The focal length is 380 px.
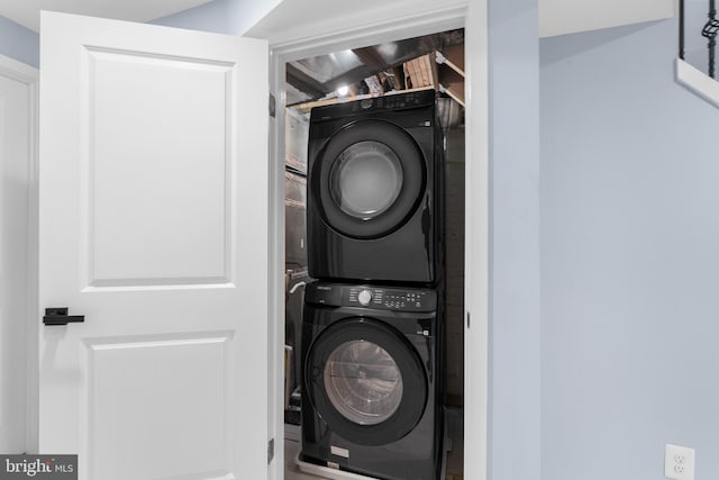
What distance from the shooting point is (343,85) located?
2.41 meters

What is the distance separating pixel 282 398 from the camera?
1.82 meters

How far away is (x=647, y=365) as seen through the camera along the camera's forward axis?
1538 millimetres

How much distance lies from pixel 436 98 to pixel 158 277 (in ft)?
4.98

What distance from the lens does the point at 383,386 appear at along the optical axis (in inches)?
76.4

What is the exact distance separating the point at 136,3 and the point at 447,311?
250 cm

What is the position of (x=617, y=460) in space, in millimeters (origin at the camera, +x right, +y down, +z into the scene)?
(1059, 905, 1573)

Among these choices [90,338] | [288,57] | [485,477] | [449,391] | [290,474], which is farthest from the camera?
[449,391]

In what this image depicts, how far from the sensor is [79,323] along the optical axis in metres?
1.43

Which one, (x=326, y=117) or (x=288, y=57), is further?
(x=326, y=117)

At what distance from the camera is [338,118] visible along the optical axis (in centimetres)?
207

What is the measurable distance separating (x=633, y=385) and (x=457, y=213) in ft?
4.78

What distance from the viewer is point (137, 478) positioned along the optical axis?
4.90 feet

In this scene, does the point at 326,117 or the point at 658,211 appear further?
the point at 326,117

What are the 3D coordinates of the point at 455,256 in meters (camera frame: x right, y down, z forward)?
(0.67, 0.12, 2.68)

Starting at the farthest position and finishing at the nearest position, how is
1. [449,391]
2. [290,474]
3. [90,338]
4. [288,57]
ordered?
[449,391], [290,474], [288,57], [90,338]

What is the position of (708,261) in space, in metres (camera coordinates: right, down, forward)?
(1.34, 0.08, 1.47)

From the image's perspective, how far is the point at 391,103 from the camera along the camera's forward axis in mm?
1963

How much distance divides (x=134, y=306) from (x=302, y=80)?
1653 mm

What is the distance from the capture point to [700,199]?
1472mm

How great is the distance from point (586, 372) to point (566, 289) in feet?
1.18

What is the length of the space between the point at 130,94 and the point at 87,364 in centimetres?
104

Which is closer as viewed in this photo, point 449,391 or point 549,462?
point 549,462
